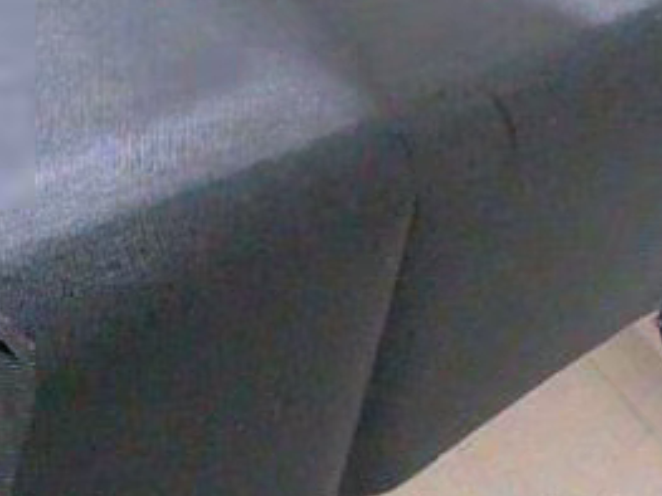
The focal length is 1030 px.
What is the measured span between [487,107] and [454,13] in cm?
2.0

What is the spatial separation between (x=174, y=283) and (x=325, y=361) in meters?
0.046

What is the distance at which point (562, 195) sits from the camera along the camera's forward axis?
8.30 inches

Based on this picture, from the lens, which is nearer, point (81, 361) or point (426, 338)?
point (81, 361)

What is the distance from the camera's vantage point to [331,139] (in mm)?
162

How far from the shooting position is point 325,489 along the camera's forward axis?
21.8cm

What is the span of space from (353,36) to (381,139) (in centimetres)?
2.1

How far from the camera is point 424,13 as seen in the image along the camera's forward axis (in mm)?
184

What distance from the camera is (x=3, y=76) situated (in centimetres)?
15.1

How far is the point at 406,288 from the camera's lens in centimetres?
19.3

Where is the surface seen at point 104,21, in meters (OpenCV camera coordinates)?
(-0.036, -0.037, 0.163)

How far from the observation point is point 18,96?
0.149 meters

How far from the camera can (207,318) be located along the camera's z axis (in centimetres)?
15.6

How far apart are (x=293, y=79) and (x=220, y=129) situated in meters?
0.018

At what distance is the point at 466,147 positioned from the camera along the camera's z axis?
0.180 metres

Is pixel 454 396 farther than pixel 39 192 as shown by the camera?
Yes

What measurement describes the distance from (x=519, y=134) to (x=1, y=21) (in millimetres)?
92

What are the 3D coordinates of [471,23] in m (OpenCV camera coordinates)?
(0.025, -0.041, 0.187)

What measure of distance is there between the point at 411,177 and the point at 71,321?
2.47 inches

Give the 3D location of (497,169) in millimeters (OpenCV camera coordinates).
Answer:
(30, -14, 190)
